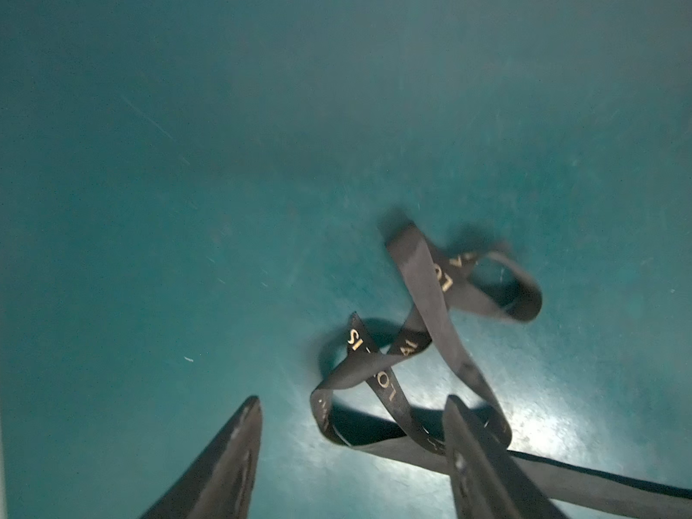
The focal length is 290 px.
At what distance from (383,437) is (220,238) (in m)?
0.192

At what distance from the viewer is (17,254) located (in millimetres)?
237

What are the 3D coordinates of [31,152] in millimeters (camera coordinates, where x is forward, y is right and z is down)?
(230, -245, -78)

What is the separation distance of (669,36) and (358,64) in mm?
224

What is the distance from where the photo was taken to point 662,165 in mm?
204

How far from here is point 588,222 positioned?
21.0 centimetres

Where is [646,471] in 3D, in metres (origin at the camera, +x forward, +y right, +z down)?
(0.219, 0.229, 0.151)

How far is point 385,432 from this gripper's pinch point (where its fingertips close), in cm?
15.7

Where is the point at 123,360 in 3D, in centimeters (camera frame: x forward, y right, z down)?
(23.8, -17.7, 7.5)

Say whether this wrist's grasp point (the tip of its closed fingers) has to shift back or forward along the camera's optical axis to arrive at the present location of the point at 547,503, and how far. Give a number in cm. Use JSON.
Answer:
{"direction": "back", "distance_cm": 3.8}

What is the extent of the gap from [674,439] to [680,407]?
0.023 m

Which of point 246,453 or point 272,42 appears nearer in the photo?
point 246,453

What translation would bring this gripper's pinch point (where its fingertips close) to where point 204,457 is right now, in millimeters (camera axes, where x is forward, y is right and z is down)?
(-25, -35, -5)

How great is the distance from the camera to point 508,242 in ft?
0.703

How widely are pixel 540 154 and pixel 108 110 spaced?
329mm

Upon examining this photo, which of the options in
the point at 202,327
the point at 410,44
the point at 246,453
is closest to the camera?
the point at 246,453

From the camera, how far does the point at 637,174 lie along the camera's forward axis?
0.674 ft

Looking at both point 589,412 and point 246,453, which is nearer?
point 246,453

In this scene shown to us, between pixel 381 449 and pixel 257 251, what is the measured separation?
171 millimetres

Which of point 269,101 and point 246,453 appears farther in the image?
point 269,101

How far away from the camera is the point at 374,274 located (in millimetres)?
222

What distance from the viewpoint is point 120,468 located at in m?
0.243

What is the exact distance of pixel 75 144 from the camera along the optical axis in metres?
0.228

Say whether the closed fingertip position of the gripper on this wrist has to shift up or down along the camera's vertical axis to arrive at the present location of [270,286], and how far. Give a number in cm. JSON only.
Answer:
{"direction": "up", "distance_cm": 2.9}

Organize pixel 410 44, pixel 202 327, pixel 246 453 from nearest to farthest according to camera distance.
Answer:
1. pixel 246 453
2. pixel 410 44
3. pixel 202 327

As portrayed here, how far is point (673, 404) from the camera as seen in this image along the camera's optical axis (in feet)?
0.704

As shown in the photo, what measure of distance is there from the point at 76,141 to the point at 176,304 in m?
0.141
